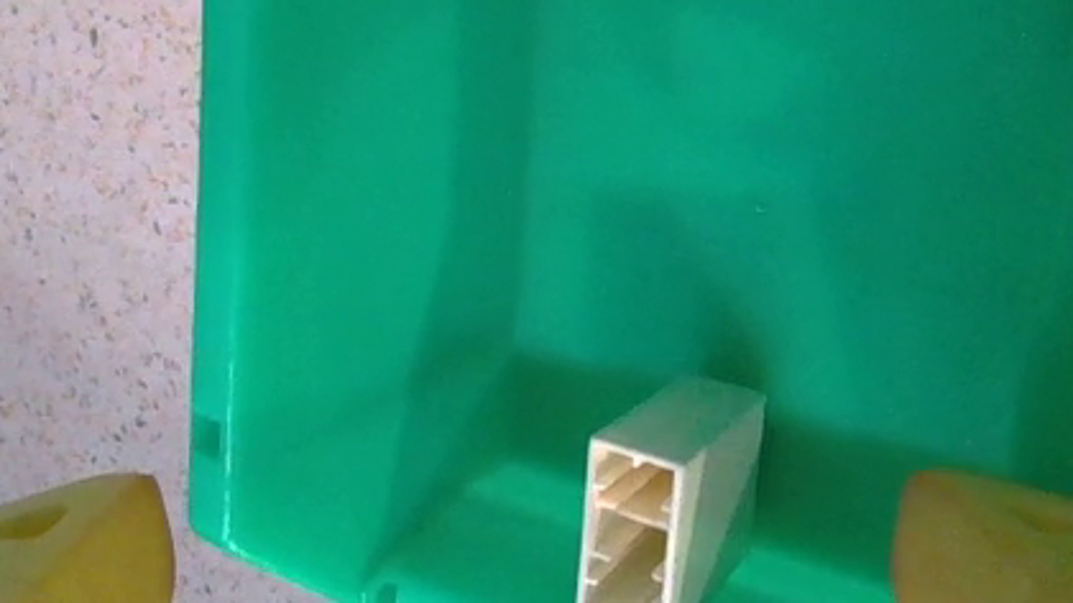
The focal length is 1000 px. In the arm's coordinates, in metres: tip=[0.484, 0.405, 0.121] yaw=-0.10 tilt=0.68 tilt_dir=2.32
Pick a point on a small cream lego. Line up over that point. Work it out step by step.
Small cream lego: pixel (670, 514)
Spot straight below the gripper: (820, 330)
Gap right in the image: about -0.012 m
Gap up in the image: about -0.022 m
Image right, in the arm's axes = (cos(yaw), sin(yaw)) = (cos(-0.10), sin(-0.10)) = (0.995, -0.100)
Image up, in the arm's axes = (-sin(yaw), cos(yaw)) = (0.100, 0.995)
Move = gap right * image right + gap up * image up = -0.012 * (0.995, -0.100) + (-0.022) * (0.100, 0.995) = (-0.014, -0.021) m
Goal = tip + move = (0.484, 0.405) + (-0.014, -0.021) = (0.470, 0.384) m
Length of the move = sqrt((-0.014)^2 + (-0.021)^2) = 0.025 m
Lined up before moving (within 0.02 m)? 0.025 >= 0.02, so no
